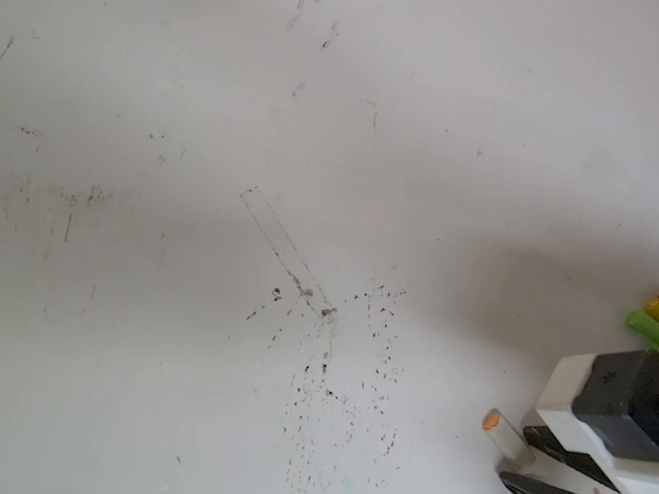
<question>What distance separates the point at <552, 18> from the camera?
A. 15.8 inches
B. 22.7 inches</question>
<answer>A</answer>
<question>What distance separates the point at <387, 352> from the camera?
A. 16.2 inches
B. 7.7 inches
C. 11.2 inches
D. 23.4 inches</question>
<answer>C</answer>
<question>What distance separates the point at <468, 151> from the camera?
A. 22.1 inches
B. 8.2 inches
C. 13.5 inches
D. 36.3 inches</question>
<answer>C</answer>
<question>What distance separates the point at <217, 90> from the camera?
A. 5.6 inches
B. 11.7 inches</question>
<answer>B</answer>
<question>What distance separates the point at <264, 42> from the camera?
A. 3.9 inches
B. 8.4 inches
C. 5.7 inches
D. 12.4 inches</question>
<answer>D</answer>
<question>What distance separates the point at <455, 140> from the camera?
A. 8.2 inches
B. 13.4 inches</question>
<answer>B</answer>
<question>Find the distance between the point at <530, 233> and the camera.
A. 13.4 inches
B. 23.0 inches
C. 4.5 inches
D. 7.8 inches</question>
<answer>A</answer>
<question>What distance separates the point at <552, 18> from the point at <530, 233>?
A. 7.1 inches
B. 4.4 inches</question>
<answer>A</answer>
